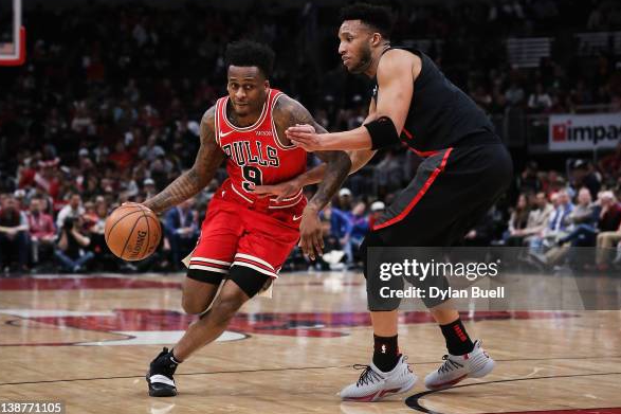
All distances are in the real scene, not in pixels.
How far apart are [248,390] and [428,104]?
71.0 inches

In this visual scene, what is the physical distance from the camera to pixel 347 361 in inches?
270

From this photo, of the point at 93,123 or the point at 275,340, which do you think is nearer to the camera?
the point at 275,340

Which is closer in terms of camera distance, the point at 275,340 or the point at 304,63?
the point at 275,340

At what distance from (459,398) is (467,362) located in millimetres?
336

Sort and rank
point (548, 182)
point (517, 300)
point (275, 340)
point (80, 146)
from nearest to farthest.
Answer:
point (275, 340) → point (517, 300) → point (548, 182) → point (80, 146)

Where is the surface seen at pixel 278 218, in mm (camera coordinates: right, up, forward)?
(-180, -66, 5918)

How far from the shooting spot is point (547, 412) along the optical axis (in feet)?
16.1

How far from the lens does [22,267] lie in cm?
1727

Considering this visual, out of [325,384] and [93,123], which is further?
[93,123]

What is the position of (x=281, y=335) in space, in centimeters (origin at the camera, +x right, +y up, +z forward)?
(-23, -103, 838)

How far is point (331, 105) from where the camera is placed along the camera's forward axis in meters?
25.4

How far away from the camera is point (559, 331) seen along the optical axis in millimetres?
8715

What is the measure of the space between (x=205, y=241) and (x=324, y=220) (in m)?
13.3

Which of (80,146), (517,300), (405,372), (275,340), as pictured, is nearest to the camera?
(405,372)

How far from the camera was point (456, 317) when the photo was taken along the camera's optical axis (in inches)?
228

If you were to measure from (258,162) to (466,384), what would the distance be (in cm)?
173

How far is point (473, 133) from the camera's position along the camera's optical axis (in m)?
5.46

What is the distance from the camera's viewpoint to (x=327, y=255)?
1855cm

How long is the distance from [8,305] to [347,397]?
6.74 meters

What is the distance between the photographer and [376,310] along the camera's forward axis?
543 cm

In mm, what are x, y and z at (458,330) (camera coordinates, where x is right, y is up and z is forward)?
(822, -687, 5791)

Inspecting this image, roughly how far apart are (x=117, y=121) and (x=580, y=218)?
41.0ft
